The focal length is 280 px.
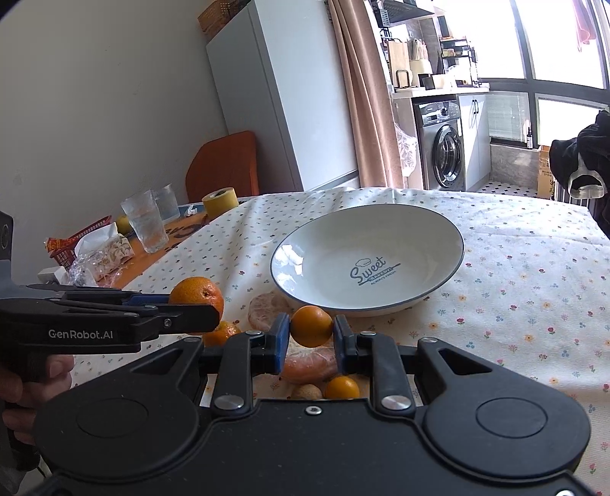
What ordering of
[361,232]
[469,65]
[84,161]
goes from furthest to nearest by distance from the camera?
[469,65], [84,161], [361,232]

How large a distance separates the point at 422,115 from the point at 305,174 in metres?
0.89

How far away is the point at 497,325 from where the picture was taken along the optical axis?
20.2cm

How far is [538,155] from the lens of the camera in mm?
1824

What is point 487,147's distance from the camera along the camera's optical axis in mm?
2122

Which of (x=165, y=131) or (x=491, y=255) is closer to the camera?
(x=491, y=255)

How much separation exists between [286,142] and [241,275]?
0.82m

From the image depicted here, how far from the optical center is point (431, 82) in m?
1.58

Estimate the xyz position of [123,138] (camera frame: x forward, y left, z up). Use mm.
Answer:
(1043, 891, 533)

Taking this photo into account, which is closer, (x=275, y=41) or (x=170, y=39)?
(x=275, y=41)

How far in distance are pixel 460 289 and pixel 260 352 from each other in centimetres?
23.2

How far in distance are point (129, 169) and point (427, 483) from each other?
1458 mm

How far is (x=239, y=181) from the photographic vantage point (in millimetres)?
1158

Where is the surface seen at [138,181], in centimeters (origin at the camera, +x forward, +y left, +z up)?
(115.2, 83.9, 33.7)

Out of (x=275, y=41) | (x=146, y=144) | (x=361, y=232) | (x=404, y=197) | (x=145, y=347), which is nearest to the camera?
(x=145, y=347)

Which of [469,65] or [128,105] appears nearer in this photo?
[128,105]

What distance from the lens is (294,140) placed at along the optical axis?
1.04 meters

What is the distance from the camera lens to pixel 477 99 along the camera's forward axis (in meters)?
1.84

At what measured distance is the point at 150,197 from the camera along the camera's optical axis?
20.00 inches

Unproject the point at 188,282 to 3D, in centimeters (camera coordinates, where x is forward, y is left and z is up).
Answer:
(19.0, 9.0, -2.2)

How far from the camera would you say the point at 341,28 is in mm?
970

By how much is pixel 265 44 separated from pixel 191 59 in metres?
0.57

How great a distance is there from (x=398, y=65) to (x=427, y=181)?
2.435 ft
